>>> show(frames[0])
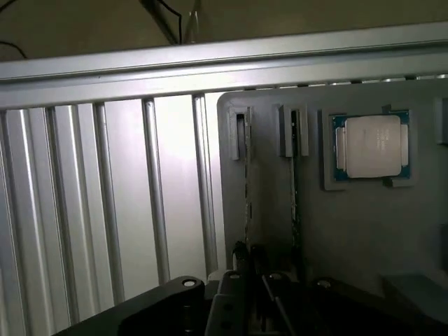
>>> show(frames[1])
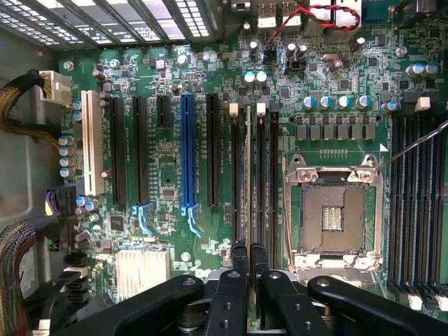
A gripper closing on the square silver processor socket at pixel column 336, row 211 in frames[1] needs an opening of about 3.0 inches.
